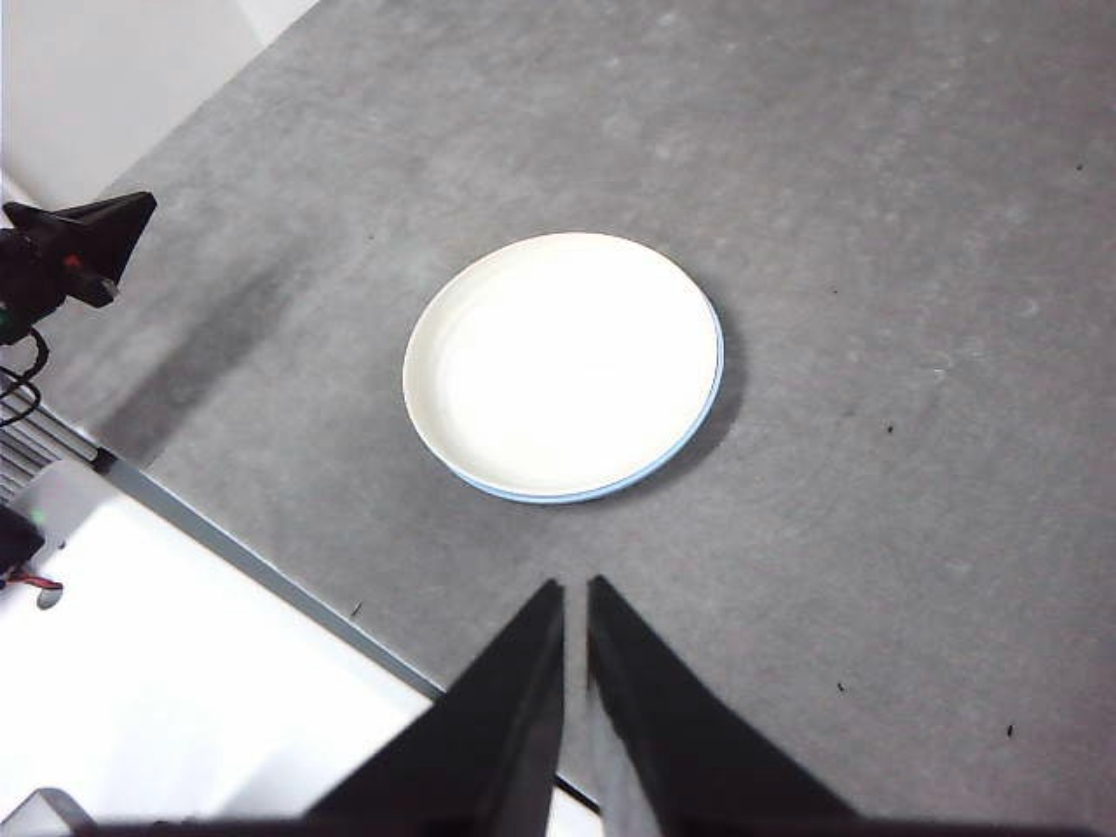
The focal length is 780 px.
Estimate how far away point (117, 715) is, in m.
0.46
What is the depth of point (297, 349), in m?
0.60
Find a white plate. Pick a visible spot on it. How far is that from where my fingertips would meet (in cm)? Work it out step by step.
Where the fingertips would meet: pixel (578, 604), depth ≈ 12.3 cm
White plate: pixel (564, 361), depth ≈ 52.0 cm
Forward = object depth - fingertip depth = 52.0 - 12.3 = 39.7 cm
Right of the fingertips ≈ -0.6 cm
Down from the fingertips ≈ -6.6 cm
Distance = √(forward² + right² + down²) = √(39.7² + (-0.6)² + (-6.6)²) = 40.2 cm
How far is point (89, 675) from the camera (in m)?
0.48
